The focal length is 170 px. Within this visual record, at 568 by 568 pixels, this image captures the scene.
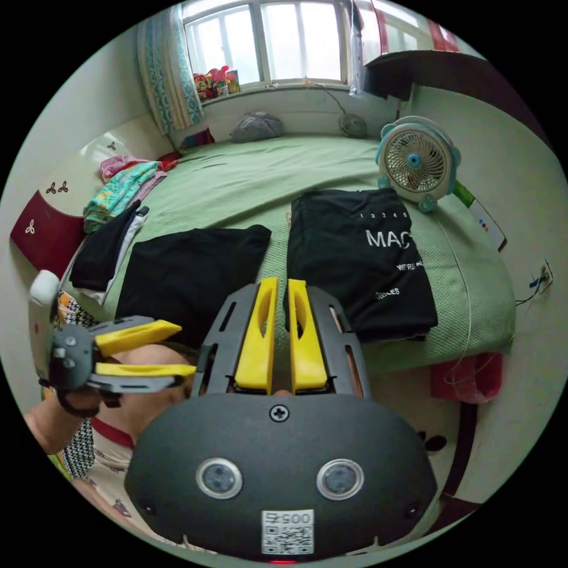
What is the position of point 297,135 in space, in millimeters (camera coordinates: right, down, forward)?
(101, -1151, 1012)

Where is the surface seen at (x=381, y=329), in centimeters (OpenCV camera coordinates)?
(14.2, 6.5, 21.5)

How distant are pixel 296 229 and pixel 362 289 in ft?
0.589

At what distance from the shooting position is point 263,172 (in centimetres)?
61.4

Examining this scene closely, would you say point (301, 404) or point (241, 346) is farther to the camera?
point (241, 346)

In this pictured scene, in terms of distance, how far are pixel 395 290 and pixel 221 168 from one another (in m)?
0.930

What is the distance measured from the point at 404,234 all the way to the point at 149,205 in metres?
1.035

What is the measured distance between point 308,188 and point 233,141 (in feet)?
3.890

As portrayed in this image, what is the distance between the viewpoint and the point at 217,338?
2.93 inches

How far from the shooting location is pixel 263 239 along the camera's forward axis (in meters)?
0.374

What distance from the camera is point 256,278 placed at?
1.105ft

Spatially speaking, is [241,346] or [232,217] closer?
[241,346]

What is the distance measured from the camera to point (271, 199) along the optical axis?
0.447 meters

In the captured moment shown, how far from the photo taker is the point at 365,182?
497mm

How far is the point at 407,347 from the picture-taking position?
25.3cm

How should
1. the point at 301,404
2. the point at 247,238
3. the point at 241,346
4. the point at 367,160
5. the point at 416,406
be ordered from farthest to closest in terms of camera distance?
the point at 367,160 > the point at 416,406 > the point at 247,238 > the point at 241,346 > the point at 301,404

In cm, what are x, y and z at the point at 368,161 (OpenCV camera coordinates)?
(41.2, -60.5, 63.7)

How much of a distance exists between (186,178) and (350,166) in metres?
0.851

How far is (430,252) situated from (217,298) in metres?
0.514

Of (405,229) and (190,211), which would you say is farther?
(190,211)

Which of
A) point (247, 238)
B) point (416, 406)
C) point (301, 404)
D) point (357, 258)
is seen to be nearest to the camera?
point (301, 404)

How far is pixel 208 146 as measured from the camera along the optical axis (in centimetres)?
110.6

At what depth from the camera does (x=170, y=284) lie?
35.0 centimetres
